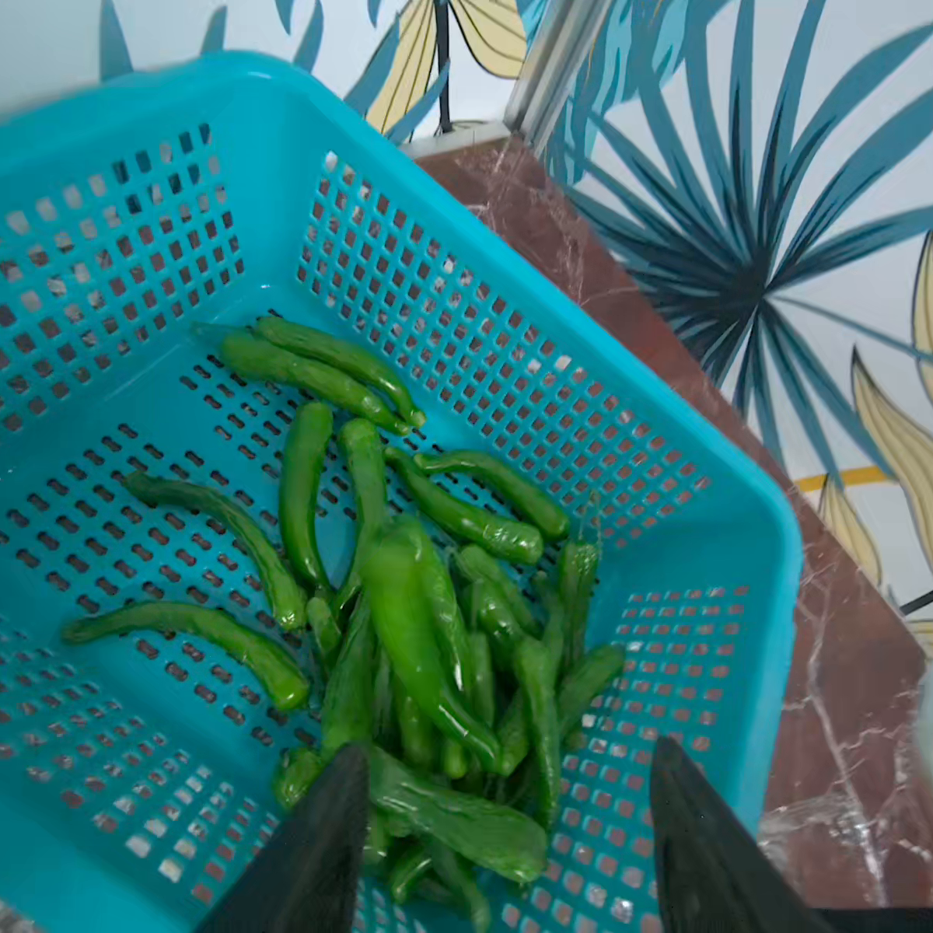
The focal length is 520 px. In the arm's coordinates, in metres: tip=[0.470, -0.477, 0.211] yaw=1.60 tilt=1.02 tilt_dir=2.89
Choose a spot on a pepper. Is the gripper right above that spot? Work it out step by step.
Pepper: pixel (256, 652)
Going straight down, the gripper lands at: (346, 765)
Offset right in the picture ≈ -0.047 m
Offset up in the picture ≈ 0.040 m
Picture right, in the arm's axes = (cos(yaw), sin(yaw)) = (cos(1.60), sin(1.60)) = (-0.029, 1.000)
Picture up, in the arm's axes = (-sin(yaw), cos(yaw)) = (-1.000, -0.029)
Move = offset right · picture right + offset up · picture up = -0.047 · (-0.029, 1.000) + 0.040 · (-1.000, -0.029) = (-0.039, -0.048) m
New position = tip + move = (0.470, -0.477) + (-0.039, -0.048) = (0.431, -0.525) m
Length of the move = √((-0.039)² + (-0.048)²) = 0.062 m
Lined up (within 0.02 m)? 0.062 ≥ 0.02, so no
